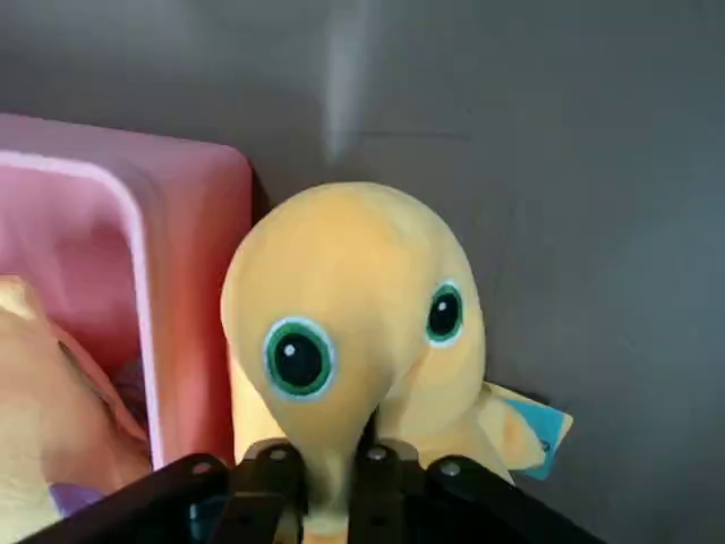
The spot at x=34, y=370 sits 18.6cm from the camera.
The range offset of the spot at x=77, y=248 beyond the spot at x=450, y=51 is 5.7cm.
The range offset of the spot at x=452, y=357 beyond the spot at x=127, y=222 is 3.7cm.
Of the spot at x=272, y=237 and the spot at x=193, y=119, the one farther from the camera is the spot at x=193, y=119.
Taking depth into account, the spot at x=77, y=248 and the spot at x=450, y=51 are 21.3cm apart.
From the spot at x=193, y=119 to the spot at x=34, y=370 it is 13.0cm.
